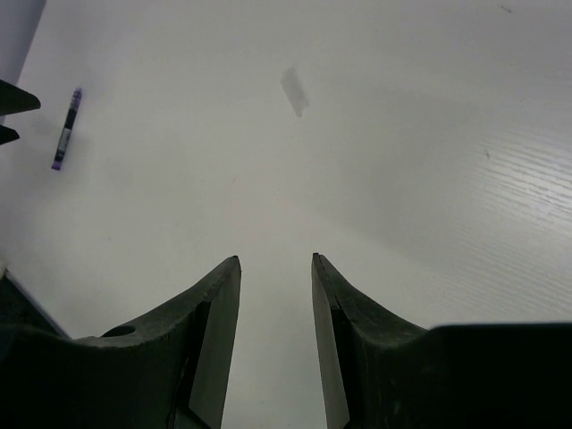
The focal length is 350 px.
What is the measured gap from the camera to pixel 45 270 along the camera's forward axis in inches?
18.19

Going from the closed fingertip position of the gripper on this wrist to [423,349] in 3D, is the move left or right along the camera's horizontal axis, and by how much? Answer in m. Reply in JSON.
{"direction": "right", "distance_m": 0.019}

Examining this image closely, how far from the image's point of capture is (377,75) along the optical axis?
287 mm

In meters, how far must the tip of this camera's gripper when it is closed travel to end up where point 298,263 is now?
0.150

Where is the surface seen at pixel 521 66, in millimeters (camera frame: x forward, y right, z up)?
(240, 161, 104)

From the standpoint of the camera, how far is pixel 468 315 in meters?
0.236

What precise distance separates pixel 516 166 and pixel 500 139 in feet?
0.070

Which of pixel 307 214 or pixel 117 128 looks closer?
pixel 307 214

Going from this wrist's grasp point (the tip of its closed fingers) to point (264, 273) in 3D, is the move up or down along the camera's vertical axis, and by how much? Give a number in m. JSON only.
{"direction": "down", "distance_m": 0.031}

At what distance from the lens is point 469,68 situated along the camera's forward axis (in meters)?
0.255

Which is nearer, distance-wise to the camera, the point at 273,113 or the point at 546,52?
the point at 546,52

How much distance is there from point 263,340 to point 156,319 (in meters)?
0.236

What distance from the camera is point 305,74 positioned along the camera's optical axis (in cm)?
31.8

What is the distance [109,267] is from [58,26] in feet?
1.275

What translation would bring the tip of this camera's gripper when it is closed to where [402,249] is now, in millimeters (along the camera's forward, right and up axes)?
(112, 90, -5)

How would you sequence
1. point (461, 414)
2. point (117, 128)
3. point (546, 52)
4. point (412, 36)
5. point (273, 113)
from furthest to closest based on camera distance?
point (117, 128) > point (273, 113) > point (412, 36) > point (546, 52) > point (461, 414)

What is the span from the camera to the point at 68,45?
0.504m

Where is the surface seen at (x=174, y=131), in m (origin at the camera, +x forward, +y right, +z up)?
(0.384, -0.123, 0.093)

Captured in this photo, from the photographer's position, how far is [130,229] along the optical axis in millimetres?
397

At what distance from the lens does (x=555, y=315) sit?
215mm

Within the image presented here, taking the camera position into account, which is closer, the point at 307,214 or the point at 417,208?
the point at 417,208

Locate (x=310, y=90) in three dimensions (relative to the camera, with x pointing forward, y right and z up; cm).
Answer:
(31.3, 2.0, 11.2)

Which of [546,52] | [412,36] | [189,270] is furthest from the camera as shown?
[189,270]

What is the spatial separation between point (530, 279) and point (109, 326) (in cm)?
40.2

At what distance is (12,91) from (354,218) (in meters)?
0.358

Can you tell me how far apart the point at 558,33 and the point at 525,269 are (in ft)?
0.521

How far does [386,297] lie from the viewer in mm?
262
